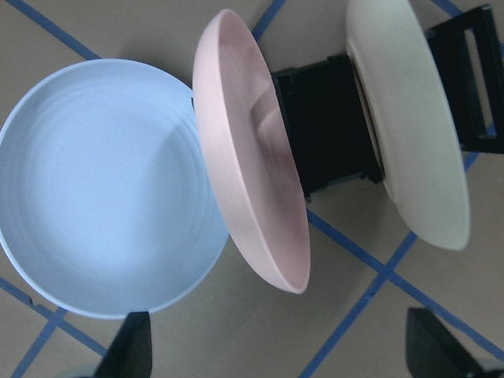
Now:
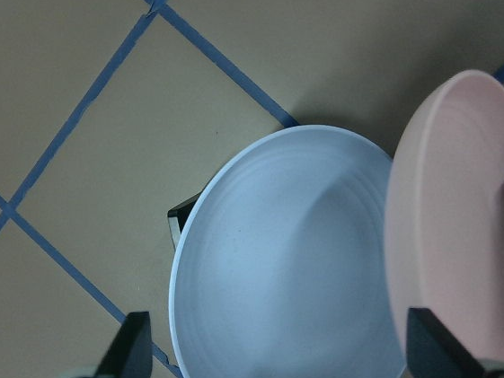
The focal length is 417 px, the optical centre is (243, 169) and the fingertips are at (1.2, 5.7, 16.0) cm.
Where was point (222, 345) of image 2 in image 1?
[53, 240]
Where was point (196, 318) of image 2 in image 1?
[24, 220]
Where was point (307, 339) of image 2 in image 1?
[136, 237]
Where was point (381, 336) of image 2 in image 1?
[202, 236]
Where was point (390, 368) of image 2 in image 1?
[209, 257]
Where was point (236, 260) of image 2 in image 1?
[61, 173]
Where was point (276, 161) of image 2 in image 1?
[91, 91]
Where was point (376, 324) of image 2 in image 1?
[198, 227]
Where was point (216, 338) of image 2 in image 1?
[47, 234]
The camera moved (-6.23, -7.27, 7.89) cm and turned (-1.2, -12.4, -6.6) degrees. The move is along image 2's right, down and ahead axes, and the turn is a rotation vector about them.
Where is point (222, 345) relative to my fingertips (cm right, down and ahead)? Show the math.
Same point in image 1: (53, 240)
Lens distortion: small
Corrected for the turn = (53, 240) rotated by (1.2, 12.4, 6.6) degrees = (148, 211)
Parallax in y = 211 - 345 = -134 px
Pixels from centre = 211 - 169 = 42 px
Depth = (focal length × move down - pixels from centre × move ahead) / parallax = (417 × (-7.27) - 42 × 7.89) / (-134) = (-3031.59 - 331.38) / (-134) = -3362.97 / (-134) = 25.1 cm
Right of the camera = (x - centre x) × depth / focal length = (222 - 243) × 25.1 / 417 = -1.3 cm
Down from the camera = (y - centre y) × depth / focal length = (345 - 169) × 25.1 / 417 = 10.6 cm
Offset = (right, down, depth) - fingertips = (-1.3, 10.6, 25.1) - (1.2, 5.7, 16.0) = (-2.5, 4.9, 9.1) cm
Would closing now pinch that exact spot? no
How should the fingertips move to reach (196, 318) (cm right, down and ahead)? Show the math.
Same point in image 1: (24, 220)
Lens distortion: small
Corrected for the turn = (24, 220) rotated by (1.2, 12.4, 6.6) degrees = (126, 189)
Parallax in y = 189 - 318 = -129 px
Pixels from centre = 189 - 169 = 20 px
Depth = (focal length × move down - pixels from centre × move ahead) / parallax = (417 × (-7.27) - 20 × 7.89) / (-129) = (-3031.59 - 157.8) / (-129) = -3189.39 / (-129) = 24.7 cm
Right of the camera = (x - centre x) × depth / focal length = (196 - 243) × 24.7 / 417 = -2.8 cm
Down from the camera = (y - centre y) × depth / focal length = (318 - 169) × 24.7 / 417 = 8.8 cm
Offset = (right, down, depth) - fingertips = (-2.8, 8.8, 24.7) - (1.2, 5.7, 16.0) = (-4.0, 3.1, 8.7) cm
Would closing now pinch that exact spot? no
